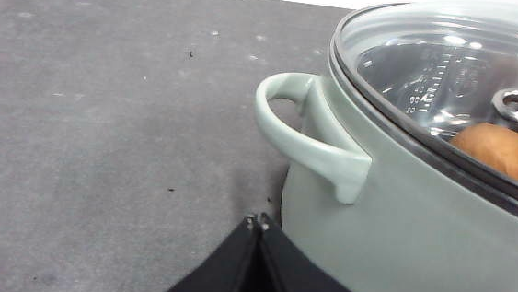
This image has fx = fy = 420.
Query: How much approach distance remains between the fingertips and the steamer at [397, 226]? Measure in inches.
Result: 1 in
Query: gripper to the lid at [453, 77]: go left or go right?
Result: Right
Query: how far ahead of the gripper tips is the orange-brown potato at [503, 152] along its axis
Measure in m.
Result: 0.10 m
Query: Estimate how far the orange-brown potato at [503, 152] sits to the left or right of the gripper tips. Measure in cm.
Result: Right: 14 cm
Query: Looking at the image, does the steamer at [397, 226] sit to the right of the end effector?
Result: Yes
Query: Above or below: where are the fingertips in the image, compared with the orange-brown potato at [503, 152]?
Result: Below
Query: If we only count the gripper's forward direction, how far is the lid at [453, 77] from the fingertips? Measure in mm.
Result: 184 mm
